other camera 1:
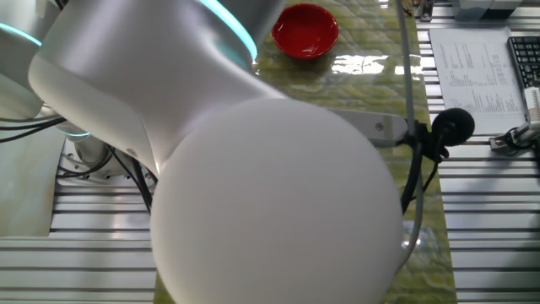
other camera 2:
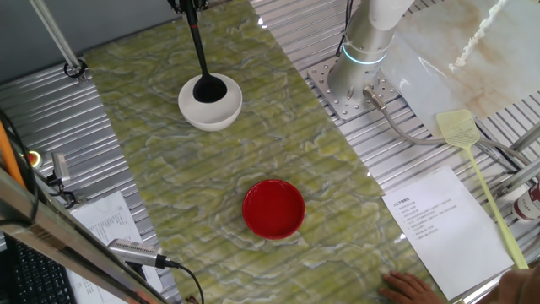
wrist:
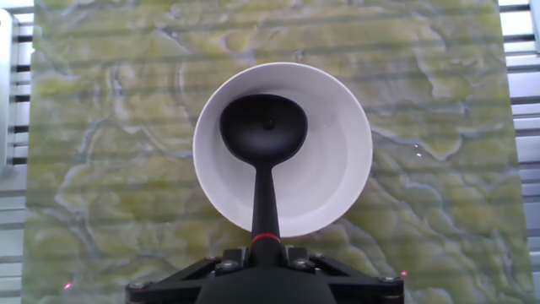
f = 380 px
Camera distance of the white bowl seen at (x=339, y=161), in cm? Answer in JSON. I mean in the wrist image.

{"answer_cm": 43.5}

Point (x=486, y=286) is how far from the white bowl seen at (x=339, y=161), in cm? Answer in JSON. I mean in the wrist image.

{"answer_cm": 22.5}

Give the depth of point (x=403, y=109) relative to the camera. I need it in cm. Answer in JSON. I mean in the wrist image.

{"answer_cm": 47.2}

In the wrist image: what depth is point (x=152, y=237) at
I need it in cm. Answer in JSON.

{"answer_cm": 45.9}

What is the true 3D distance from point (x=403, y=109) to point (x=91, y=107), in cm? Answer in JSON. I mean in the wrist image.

{"answer_cm": 39.0}

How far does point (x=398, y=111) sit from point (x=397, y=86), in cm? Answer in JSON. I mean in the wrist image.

{"answer_cm": 3.2}

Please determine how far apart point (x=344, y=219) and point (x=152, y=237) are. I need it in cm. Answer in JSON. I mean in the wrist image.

{"answer_cm": 23.0}

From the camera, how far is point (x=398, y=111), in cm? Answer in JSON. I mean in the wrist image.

{"answer_cm": 47.2}

